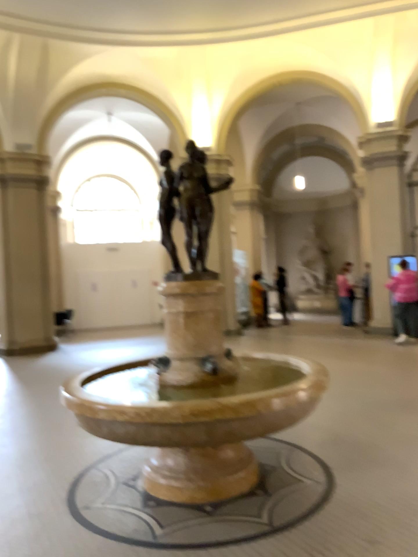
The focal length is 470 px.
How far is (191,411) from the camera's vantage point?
267 centimetres

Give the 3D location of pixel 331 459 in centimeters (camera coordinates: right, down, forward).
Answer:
(97, 145, 375)

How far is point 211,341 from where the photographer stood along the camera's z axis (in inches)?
137

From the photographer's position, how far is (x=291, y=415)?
2.84 meters

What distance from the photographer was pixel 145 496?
3.28 m

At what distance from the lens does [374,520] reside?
2.82 metres

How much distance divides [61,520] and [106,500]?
0.33 meters

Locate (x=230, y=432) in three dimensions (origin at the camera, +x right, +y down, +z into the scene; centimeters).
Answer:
(12, 90, 272)

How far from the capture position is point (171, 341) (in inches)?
137

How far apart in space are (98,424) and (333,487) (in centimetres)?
167

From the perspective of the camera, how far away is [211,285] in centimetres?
345

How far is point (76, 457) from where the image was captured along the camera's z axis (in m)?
4.10

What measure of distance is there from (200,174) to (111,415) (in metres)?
1.80

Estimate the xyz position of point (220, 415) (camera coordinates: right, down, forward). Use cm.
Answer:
(6, 79, 269)

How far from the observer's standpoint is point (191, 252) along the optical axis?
11.7ft

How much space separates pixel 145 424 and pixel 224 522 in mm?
820

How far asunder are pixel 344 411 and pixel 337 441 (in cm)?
80
